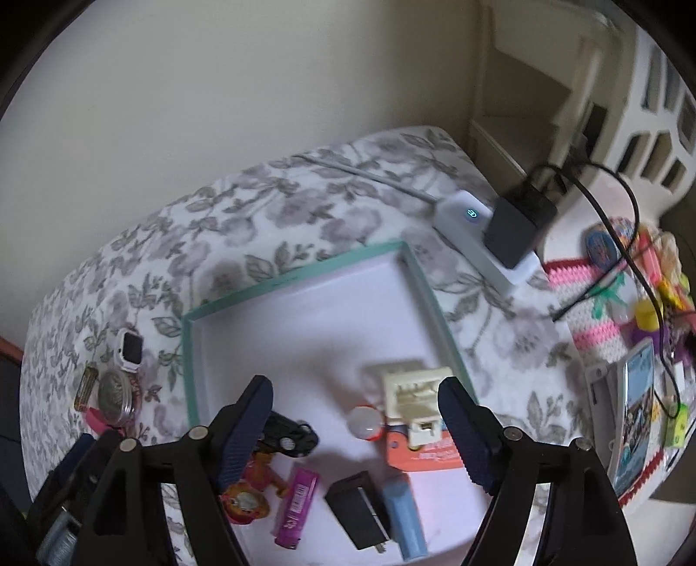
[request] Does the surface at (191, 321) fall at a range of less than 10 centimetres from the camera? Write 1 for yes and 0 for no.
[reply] 0
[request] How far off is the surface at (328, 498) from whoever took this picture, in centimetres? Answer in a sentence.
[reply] I'd say 14.4 centimetres.
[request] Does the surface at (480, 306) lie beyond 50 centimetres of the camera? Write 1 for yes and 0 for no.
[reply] 0
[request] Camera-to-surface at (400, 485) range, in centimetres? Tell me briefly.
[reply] 14.8 centimetres.
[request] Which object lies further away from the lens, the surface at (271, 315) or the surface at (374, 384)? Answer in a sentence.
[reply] The farther one is the surface at (271, 315).
